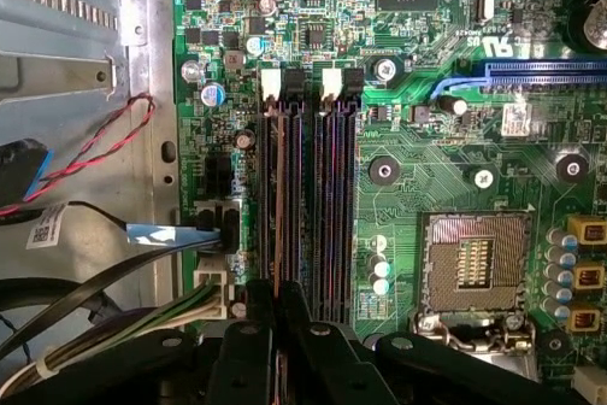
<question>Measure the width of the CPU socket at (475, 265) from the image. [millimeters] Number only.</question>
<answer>41</answer>
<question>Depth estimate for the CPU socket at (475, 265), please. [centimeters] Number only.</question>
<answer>19.1</answer>
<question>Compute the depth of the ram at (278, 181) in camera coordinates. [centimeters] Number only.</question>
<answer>17.5</answer>
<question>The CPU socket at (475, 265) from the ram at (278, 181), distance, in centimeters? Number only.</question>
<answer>8.9</answer>
